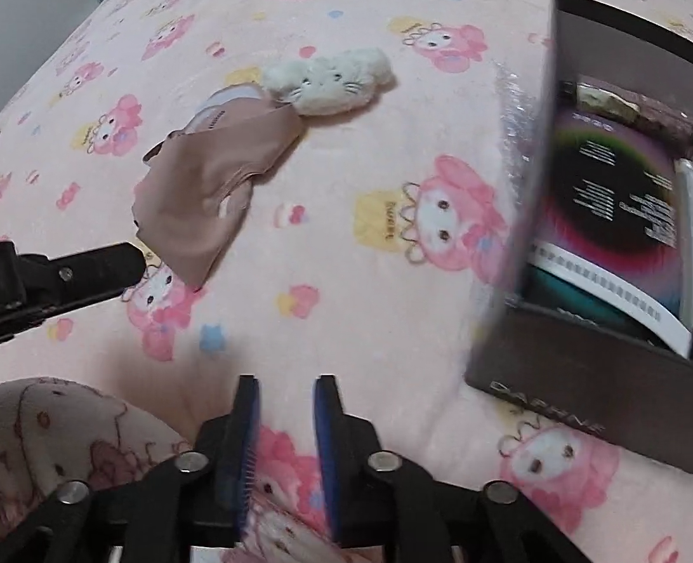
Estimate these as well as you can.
Q: For the spot at pixel x=198, y=89 and the spot at pixel x=459, y=510, which is farther from the camera?
A: The spot at pixel x=198, y=89 is the more distant one.
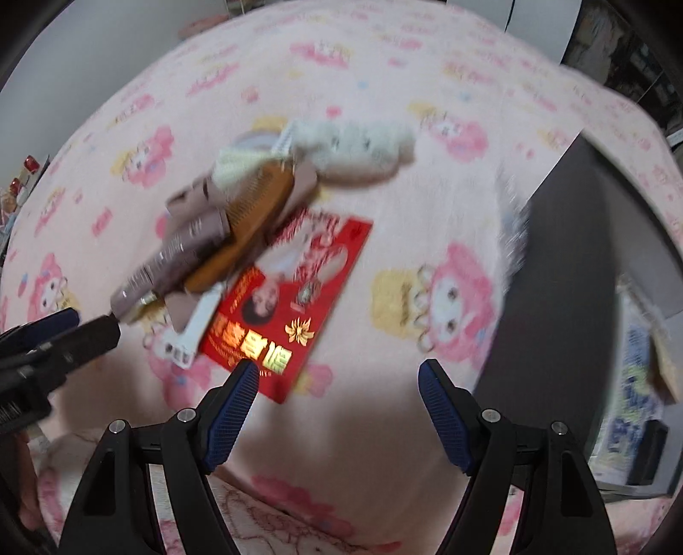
Q: For the spot at pixel x=261, y=108 and the spot at pixel x=253, y=246, which is farther from the camera?
A: The spot at pixel x=261, y=108 is the more distant one.
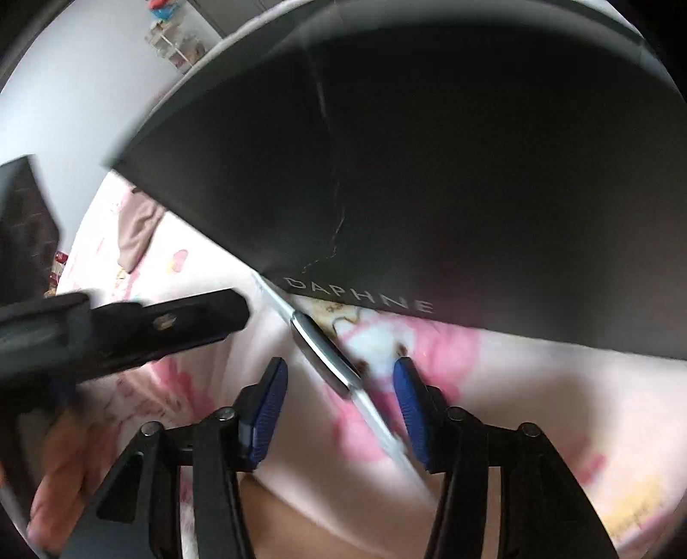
Q: For the spot at pixel x=457, y=499 and the spot at pixel x=133, y=227, which is farther from the camera?
A: The spot at pixel x=133, y=227 is the more distant one.
